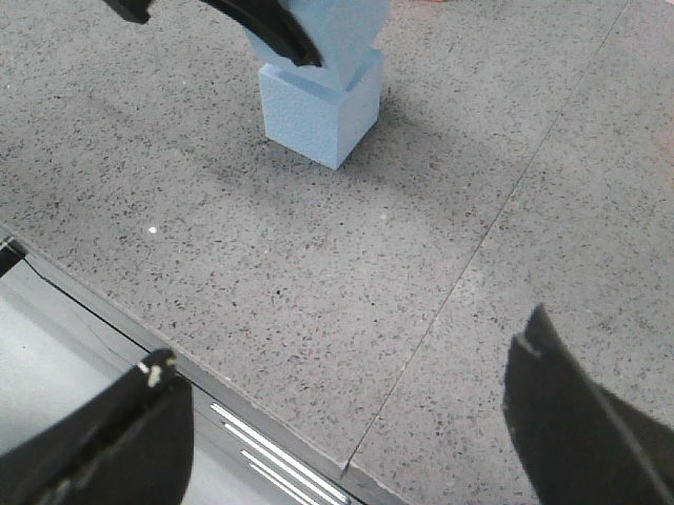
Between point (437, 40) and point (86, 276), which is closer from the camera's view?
point (86, 276)

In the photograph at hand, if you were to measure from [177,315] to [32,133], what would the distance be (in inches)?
7.30

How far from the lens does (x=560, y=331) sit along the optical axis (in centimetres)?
30.1

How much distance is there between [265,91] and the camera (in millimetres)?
337

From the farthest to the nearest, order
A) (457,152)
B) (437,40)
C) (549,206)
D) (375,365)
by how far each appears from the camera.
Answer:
(437,40) > (457,152) > (549,206) > (375,365)

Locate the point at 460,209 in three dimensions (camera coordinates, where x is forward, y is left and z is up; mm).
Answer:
(345, -84, 20)

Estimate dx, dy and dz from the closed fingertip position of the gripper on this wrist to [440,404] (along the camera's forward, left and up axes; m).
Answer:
(0.159, -0.054, -0.055)

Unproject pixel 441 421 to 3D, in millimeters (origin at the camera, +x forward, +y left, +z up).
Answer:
(272, -56, -94)

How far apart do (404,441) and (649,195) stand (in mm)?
241

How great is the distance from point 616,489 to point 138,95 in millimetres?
398

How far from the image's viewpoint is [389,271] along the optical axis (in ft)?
1.04

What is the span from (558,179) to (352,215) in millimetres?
148

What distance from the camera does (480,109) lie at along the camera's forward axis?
15.59 inches

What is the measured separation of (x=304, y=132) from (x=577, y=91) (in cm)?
22.5

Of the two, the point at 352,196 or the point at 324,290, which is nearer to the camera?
the point at 324,290

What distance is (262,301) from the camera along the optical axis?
12.02 inches

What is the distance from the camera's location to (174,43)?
426 millimetres

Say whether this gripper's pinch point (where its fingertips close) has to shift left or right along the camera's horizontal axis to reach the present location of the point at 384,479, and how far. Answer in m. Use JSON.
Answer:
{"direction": "right", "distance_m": 0.022}

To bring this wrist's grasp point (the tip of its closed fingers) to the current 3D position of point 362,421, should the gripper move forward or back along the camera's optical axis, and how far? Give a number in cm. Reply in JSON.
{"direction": "forward", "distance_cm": 15.4}

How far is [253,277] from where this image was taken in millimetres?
314

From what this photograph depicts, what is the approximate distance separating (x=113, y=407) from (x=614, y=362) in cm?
28.5

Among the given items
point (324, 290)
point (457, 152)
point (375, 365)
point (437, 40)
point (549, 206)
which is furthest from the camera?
point (437, 40)

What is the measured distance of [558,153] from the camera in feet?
1.23

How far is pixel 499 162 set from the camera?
0.37 meters

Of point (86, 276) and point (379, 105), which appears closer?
point (86, 276)

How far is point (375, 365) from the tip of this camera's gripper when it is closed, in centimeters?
17.5

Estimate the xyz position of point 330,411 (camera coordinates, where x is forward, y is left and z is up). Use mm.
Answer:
(272, 2, -90)
